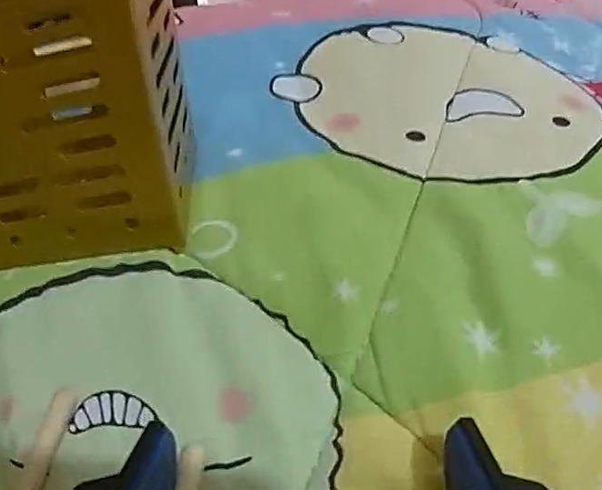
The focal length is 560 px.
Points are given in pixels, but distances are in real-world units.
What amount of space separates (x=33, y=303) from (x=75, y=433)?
0.179 ft

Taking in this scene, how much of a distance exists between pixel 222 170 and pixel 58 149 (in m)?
0.071

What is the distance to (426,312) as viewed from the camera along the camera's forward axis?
154mm

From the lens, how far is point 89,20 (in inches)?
5.45

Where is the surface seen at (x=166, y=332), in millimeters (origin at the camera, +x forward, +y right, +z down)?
(157, -39, 25)

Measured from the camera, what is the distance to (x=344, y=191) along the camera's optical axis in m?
0.198

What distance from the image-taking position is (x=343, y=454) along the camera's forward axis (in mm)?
126

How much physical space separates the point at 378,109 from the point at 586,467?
6.60 inches

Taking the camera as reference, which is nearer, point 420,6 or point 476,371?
point 476,371

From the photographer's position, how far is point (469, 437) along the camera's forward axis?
0.348ft

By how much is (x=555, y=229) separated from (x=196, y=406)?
4.85 inches

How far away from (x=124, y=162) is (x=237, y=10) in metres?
0.202

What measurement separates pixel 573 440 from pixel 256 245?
4.43 inches

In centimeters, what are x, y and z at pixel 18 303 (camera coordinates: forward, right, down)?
(16.8, -9.3, 1.8)

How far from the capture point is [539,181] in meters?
0.189

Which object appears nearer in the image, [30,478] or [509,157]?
[30,478]

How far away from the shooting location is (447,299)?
156 millimetres

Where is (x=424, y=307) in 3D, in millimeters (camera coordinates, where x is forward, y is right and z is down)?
(155, 35, 17)

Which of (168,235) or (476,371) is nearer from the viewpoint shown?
(476,371)

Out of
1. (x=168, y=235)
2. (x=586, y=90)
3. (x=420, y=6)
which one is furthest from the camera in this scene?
(x=420, y=6)

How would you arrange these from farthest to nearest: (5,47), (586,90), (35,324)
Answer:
(586,90) → (35,324) → (5,47)

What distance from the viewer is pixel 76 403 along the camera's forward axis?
0.457 feet

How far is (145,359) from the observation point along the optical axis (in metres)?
0.150
